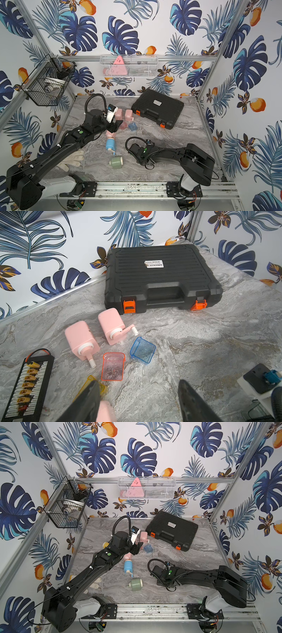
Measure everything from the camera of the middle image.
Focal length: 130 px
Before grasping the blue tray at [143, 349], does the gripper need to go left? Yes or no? no
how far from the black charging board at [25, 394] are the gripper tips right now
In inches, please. I'd put it at 13.2 in.
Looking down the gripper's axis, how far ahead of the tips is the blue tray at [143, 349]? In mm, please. 216 mm forward.
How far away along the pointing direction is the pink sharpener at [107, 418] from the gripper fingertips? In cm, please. Around 5.4 cm forward.
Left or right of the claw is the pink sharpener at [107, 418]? Left for the pink sharpener at [107, 418].
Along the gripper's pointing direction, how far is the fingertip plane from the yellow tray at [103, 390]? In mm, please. 130 mm in the pointing direction.
